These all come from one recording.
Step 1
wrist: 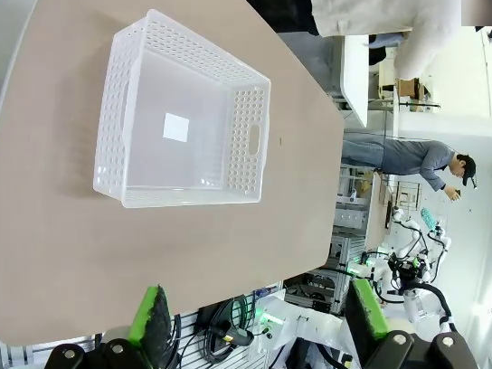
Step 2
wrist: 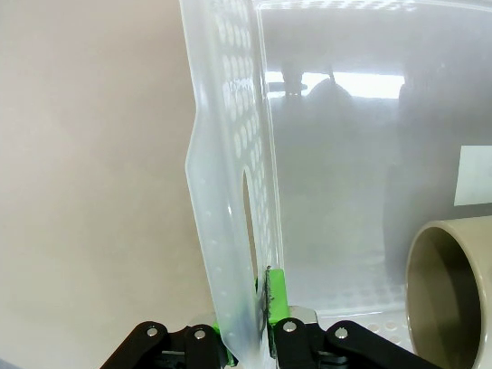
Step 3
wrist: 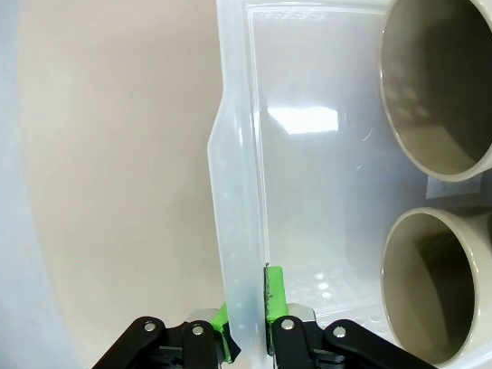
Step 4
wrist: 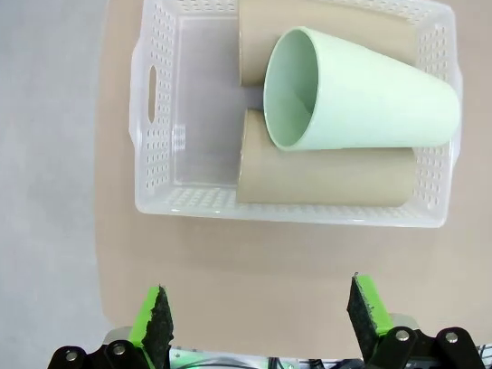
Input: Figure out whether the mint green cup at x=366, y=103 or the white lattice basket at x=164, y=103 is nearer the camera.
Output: the mint green cup
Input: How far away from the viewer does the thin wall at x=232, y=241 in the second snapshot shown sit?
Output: 9.5 cm
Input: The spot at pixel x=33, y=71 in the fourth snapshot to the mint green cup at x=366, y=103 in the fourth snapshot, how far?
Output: 141.5 cm
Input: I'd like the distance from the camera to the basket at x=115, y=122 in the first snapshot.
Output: 32.0 cm
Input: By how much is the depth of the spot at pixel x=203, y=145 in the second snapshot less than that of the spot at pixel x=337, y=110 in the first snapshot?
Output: 107.0 cm
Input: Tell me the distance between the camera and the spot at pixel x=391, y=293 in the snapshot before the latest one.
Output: 17.8 cm
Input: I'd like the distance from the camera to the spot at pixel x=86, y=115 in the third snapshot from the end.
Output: 17.0 cm
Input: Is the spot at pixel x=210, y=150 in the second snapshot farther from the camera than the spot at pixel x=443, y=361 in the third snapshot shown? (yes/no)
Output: no
